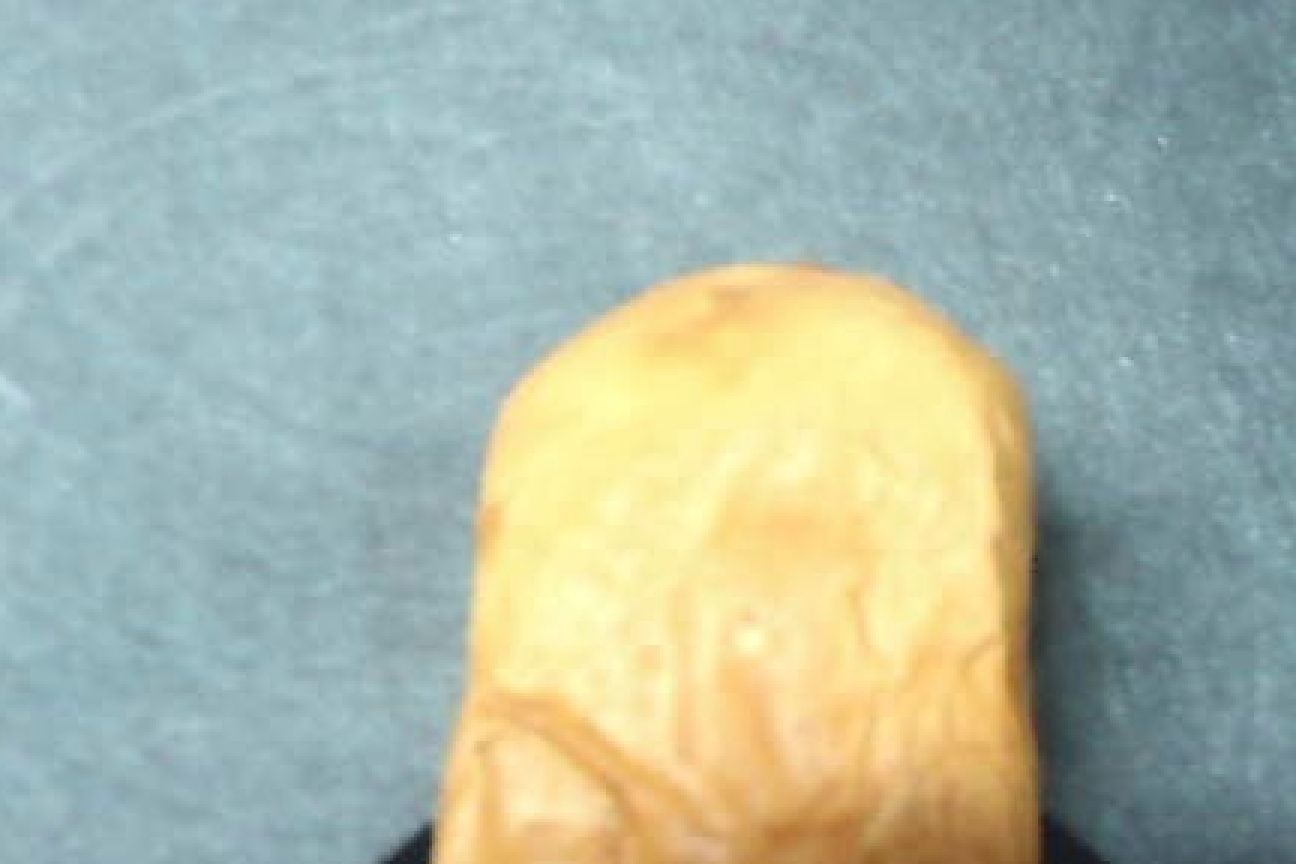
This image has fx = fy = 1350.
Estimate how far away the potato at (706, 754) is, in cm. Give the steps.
Real size ≈ 4.2 cm
Edges: (448, 754), (1036, 754)
Size in pixels = 1036 - 448 = 588 px
Depth = focal length · real size / size in pixels = 1350 · 4.2 / 588 = 9.6 cm
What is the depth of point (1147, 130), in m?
0.16
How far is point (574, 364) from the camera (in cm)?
10.4
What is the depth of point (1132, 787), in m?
0.15
